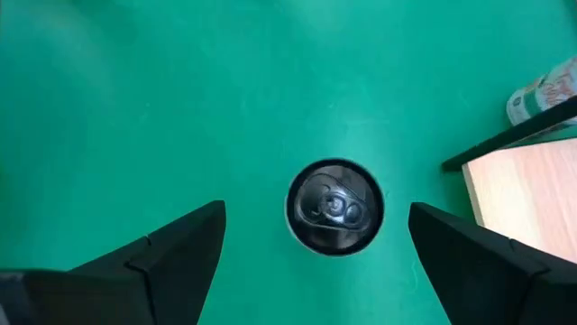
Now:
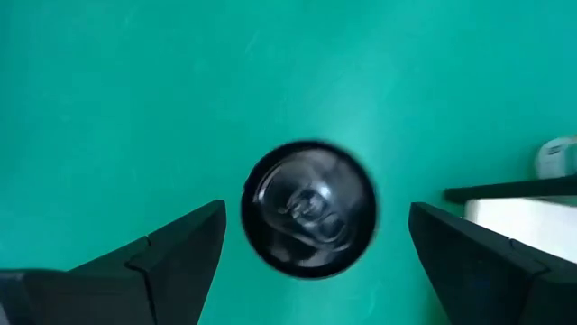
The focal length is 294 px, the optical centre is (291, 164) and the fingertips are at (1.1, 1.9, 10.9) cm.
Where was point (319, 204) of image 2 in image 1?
[340, 203]
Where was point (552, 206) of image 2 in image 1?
[528, 147]
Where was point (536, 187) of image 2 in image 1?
[512, 135]
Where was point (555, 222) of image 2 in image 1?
[535, 161]
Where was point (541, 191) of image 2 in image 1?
[516, 137]
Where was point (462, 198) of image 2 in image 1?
[457, 165]
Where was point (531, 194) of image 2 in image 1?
[509, 142]
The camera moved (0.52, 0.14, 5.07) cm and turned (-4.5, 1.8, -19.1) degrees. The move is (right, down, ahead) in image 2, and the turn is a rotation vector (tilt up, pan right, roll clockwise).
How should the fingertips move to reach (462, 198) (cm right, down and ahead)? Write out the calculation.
In image 1: (457, 165)
Lens distortion: small
Without the rotation = (457, 165) rotated by (4.5, -1.8, 19.1) degrees = (439, 194)
Shift in x = 439 - 462 = -23 px
Pixels from centre = 439 - 291 = 148 px
Depth = (focal length · move right - pixels from centre · move ahead) / shift = (294 · 0.52 - 148 · 5.07) / (-23) = (152.88 - 750.36) / (-23) = -597.48 / (-23) = 26.0 cm
Right of the camera ≈ 15.3 cm
Down from the camera ≈ 3.0 cm
Offset = (right, down, depth) - fingertips = (15.3, 3.0, 26.0) - (1.1, 1.9, 10.9) = (14.2, 1.1, 15.1) cm
If I closed now, would that point be between the fingertips? no
